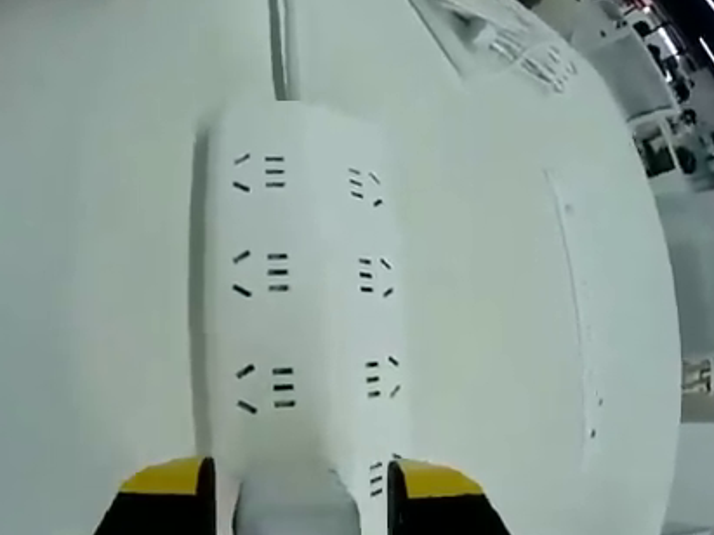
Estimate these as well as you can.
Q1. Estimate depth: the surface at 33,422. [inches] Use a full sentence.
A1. In camera coordinates, the surface at 33,422 has a depth of 4.0 in.

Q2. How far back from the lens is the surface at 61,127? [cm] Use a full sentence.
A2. The estimated depth of the surface at 61,127 from the camera is 13.5 cm.

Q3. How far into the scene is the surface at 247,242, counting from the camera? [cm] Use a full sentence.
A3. Along the camera's viewing axis, the surface at 247,242 is 14.5 cm out.

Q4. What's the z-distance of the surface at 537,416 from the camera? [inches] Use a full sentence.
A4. In camera coordinates, the surface at 537,416 has a depth of 9.8 in.

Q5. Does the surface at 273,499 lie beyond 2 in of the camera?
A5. yes

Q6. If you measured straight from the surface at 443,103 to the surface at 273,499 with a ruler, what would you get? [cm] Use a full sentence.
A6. As the crow flies, the surface at 443,103 to the surface at 273,499 is 29.6 cm.

